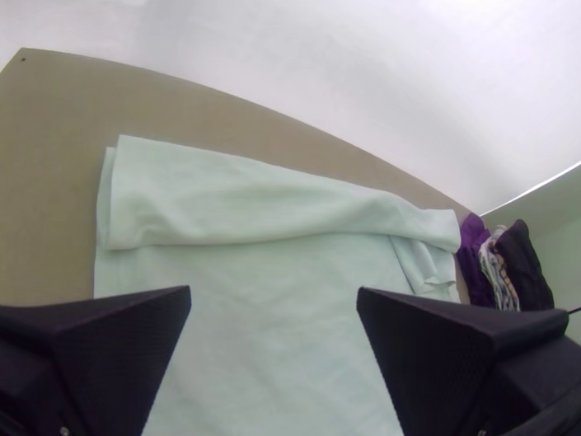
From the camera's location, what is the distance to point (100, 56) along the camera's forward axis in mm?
365

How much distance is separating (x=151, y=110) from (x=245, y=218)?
0.571 ft

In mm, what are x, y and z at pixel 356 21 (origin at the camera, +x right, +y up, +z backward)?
(111, 316, -371)

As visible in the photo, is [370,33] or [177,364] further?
[370,33]

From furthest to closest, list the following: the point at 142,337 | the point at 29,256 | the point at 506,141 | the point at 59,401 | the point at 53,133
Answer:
the point at 506,141, the point at 53,133, the point at 29,256, the point at 142,337, the point at 59,401

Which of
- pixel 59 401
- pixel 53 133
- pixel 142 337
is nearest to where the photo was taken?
pixel 59 401

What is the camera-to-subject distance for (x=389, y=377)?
0.081 meters

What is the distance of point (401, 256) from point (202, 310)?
32.0cm

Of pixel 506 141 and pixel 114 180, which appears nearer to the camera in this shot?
pixel 114 180

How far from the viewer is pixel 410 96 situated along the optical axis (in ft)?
1.690

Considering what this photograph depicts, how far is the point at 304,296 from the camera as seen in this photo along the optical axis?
11.94 inches

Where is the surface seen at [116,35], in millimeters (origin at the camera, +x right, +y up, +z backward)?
(-286, 313, -338)

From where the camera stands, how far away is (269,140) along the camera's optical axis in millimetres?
370

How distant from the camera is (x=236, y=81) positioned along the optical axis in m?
0.469

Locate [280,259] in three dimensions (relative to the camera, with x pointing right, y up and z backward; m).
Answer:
(-0.011, -0.045, -0.306)

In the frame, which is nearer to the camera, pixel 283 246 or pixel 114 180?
pixel 114 180

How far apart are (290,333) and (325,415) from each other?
108mm

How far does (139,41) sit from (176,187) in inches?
12.91

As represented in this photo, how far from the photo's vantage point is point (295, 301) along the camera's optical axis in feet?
0.966

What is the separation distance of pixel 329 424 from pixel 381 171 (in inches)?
16.43

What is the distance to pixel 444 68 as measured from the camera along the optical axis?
44.4 centimetres

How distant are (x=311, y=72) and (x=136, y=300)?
49.6cm

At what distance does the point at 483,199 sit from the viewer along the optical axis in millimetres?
943
